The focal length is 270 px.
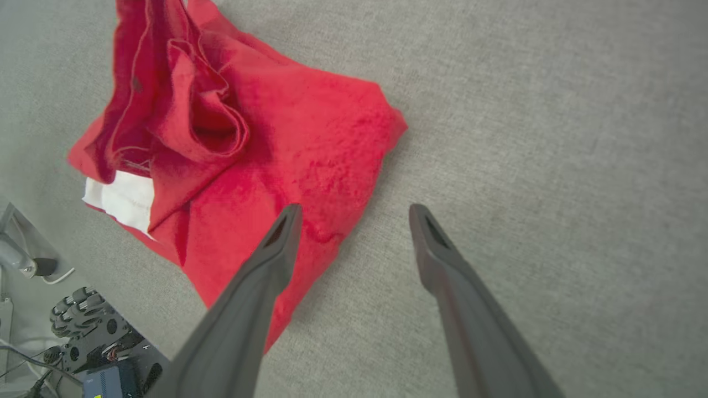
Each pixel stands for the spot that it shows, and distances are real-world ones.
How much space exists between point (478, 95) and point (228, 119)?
0.14 meters

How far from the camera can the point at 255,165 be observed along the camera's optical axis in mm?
156

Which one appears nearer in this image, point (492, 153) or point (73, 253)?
point (492, 153)

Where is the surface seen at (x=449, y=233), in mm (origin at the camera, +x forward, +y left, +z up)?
(151, -54, -22)

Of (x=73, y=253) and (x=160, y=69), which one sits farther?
(x=73, y=253)

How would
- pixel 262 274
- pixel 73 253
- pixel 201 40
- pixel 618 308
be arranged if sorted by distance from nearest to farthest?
pixel 262 274 → pixel 618 308 → pixel 201 40 → pixel 73 253

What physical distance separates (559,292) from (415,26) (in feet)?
0.59

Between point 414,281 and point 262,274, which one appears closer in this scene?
point 262,274

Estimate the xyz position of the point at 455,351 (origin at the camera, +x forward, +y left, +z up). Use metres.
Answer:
(0.067, -0.026, -0.039)

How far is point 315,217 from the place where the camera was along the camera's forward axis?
0.15 meters

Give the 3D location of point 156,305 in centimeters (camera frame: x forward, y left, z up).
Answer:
(20.5, 15.1, -8.6)

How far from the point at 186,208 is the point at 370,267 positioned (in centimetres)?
11.6

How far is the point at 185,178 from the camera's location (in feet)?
0.52

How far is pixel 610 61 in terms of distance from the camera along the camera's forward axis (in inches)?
5.80

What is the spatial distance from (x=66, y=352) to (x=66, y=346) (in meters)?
0.01

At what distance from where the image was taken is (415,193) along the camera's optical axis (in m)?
0.16

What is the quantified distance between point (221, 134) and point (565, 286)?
20.4 centimetres

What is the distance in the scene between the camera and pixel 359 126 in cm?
14.2

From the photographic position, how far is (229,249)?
153mm

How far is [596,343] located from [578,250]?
0.155ft

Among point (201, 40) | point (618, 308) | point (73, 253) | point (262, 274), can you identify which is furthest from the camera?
point (73, 253)

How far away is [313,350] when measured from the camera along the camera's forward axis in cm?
16.5

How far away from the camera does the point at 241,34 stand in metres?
0.20
